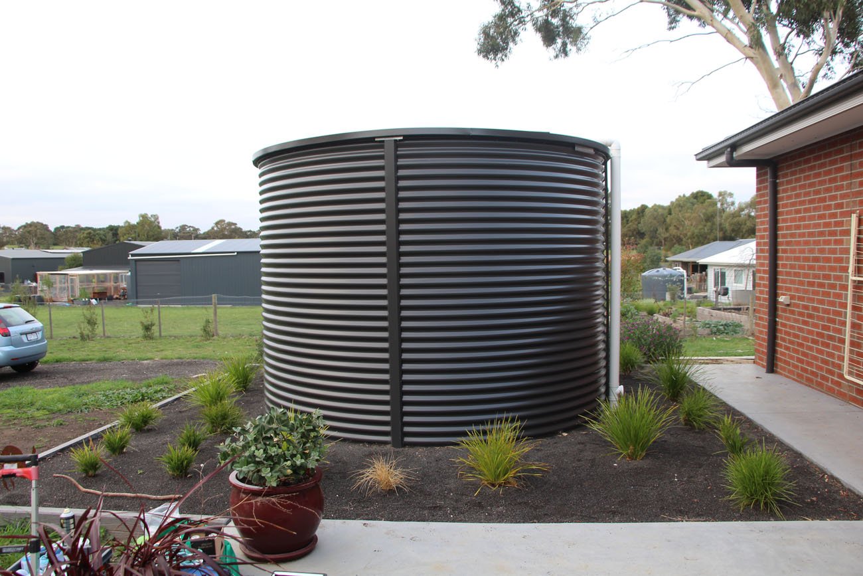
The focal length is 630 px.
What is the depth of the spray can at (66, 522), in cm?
322.9
